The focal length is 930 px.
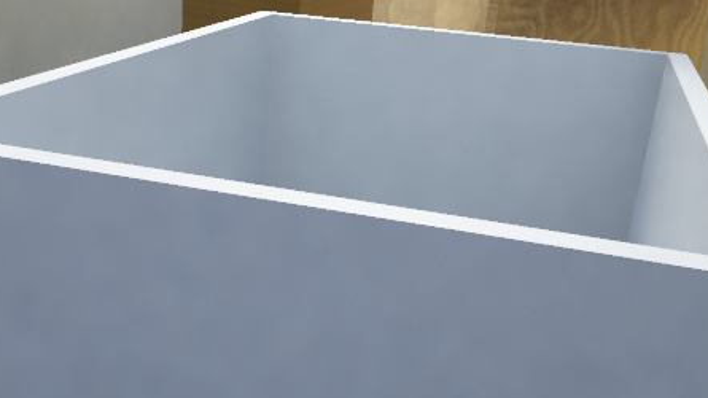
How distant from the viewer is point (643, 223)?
50.9 cm

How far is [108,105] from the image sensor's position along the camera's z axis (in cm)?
40.3

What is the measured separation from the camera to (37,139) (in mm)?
350

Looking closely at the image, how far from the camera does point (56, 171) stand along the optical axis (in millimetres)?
249

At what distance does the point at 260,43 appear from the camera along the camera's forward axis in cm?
59.0

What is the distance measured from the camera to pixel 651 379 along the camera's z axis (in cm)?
22.5

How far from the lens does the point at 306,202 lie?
9.29 inches

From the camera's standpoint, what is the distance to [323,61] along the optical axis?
23.84 inches

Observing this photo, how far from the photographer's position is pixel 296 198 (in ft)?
0.784
